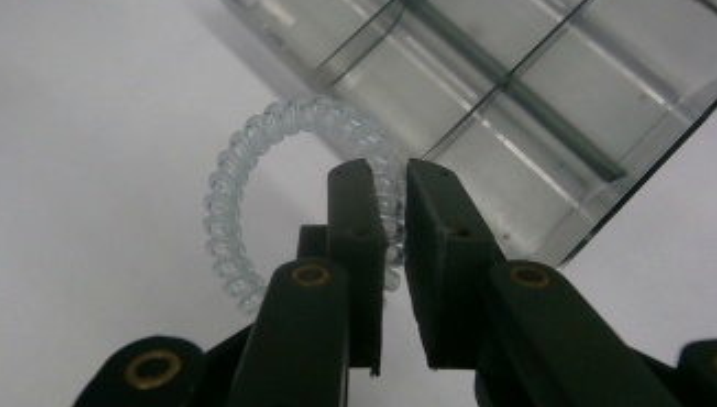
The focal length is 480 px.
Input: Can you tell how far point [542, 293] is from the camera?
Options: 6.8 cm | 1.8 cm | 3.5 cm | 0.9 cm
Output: 6.8 cm
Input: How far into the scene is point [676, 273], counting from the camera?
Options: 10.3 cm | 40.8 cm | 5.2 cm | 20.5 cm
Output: 20.5 cm
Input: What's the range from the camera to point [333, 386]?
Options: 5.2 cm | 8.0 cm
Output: 5.2 cm
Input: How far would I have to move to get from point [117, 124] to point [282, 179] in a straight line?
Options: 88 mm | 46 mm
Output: 88 mm
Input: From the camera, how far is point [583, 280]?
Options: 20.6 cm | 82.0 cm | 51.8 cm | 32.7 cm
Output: 20.6 cm
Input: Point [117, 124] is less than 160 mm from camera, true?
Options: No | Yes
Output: No
